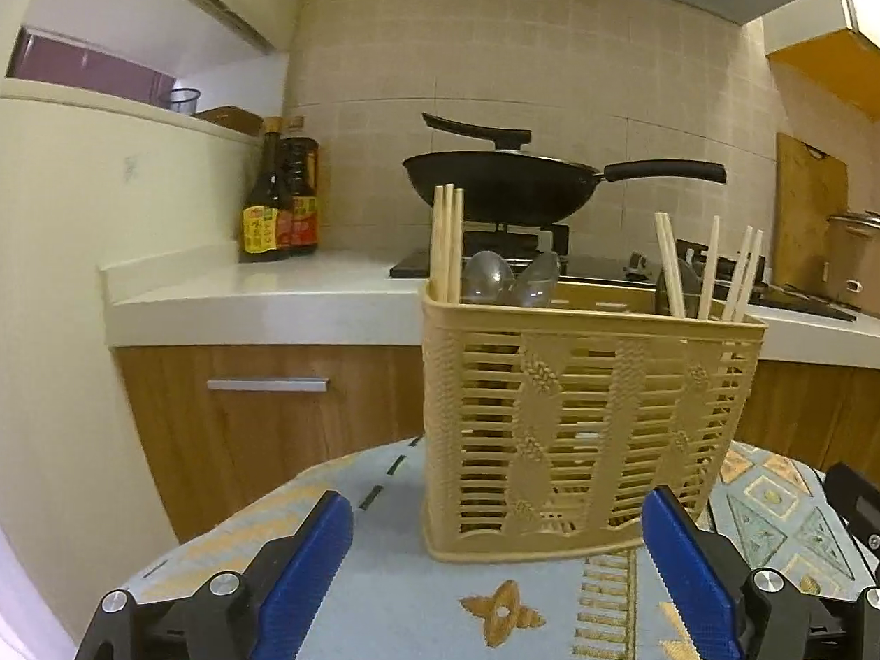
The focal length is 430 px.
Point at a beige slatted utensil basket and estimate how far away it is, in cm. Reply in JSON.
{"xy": [559, 413], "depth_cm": 20.1}
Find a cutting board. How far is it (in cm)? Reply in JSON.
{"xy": [811, 176], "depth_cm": 90.6}
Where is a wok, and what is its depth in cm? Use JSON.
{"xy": [512, 186], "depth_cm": 55.0}
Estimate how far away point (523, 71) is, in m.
0.803
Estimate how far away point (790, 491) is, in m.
0.302
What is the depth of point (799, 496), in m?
0.296
